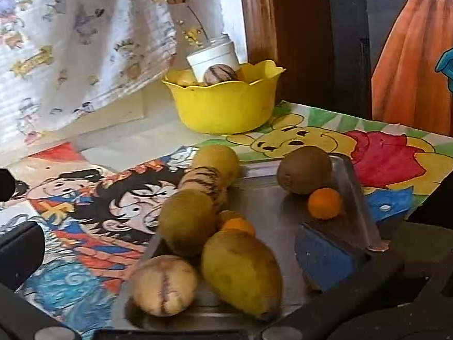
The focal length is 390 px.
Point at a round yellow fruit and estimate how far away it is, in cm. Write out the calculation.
Location: (163, 283)
Edges: (131, 292), (198, 280)
Size in the image = √((198 - 131)² + (292 - 280)²) = 68 px
Physical size ≈ 4.9 cm
Distance = focal length × physical size / size in the image = 390 × 4.9 / 68 = 28.1 cm
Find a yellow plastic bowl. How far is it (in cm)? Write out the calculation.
Location: (230, 107)
Edges: (175, 104), (275, 94)
Size in the image = √((275 - 175)² + (104 - 94)²) = 100 px
Physical size ≈ 16.8 cm
Distance = focal length × physical size / size in the image = 390 × 16.8 / 100 = 65.5 cm
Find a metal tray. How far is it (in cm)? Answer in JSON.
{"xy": [275, 213], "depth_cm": 38.7}
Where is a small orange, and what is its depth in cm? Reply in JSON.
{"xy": [325, 203], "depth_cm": 34.2}
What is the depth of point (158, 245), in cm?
34.8
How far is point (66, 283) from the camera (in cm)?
32.0
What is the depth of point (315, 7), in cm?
79.8
